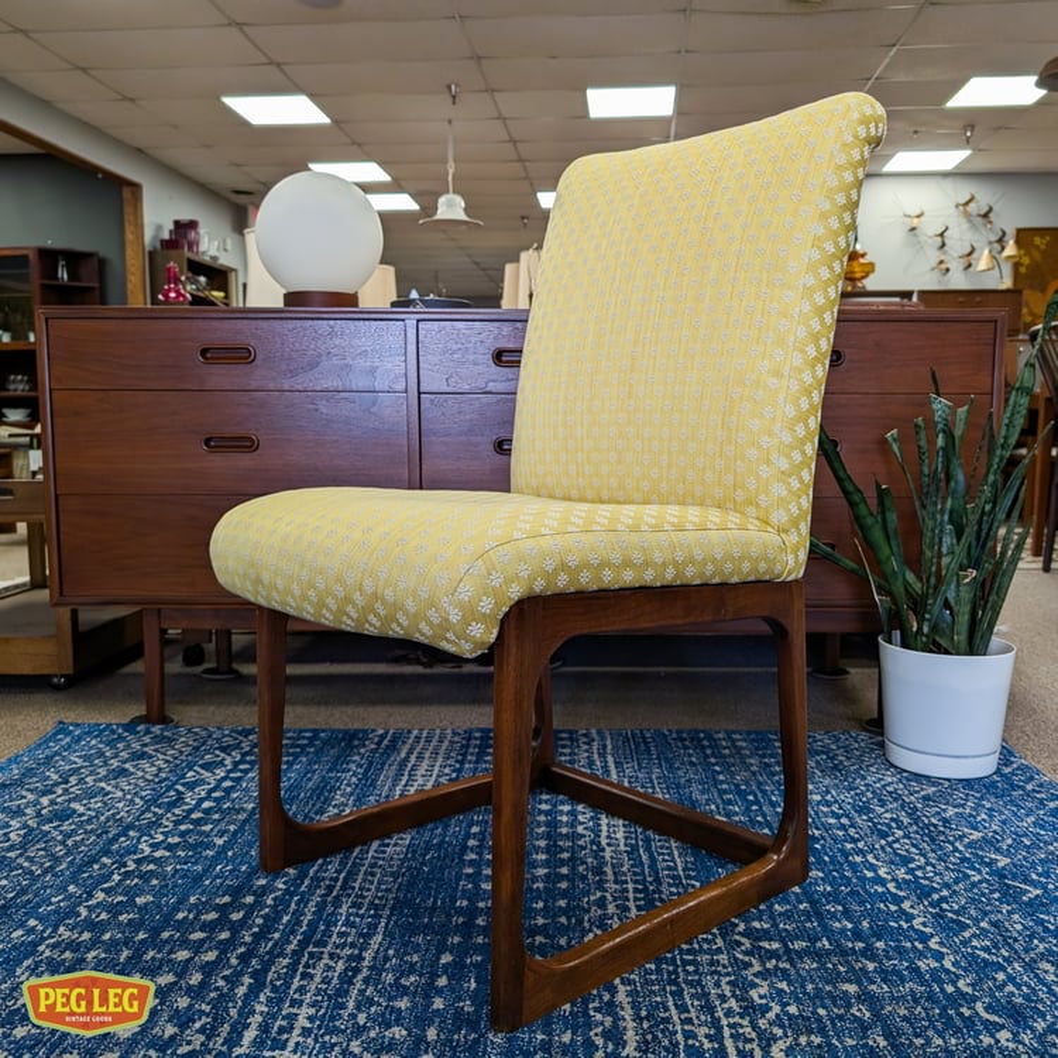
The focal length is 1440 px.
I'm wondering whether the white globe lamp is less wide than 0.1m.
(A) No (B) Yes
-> A
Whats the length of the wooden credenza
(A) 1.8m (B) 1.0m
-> A
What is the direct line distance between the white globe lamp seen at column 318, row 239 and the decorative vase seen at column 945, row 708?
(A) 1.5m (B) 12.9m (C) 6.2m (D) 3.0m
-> A
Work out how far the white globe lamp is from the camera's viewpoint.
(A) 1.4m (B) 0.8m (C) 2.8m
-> C
